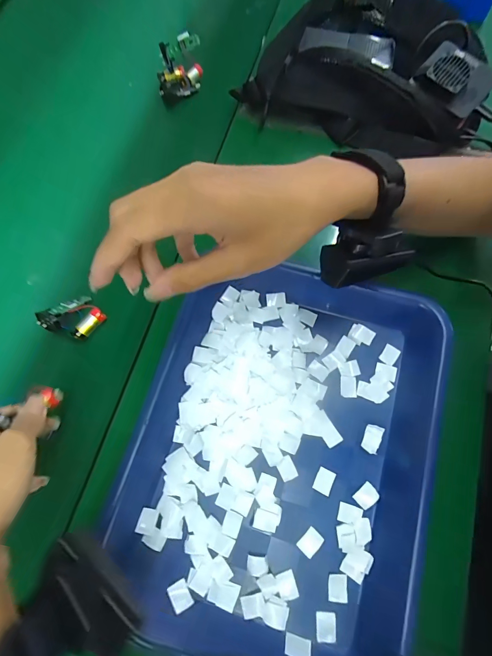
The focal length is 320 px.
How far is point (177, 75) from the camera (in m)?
0.397
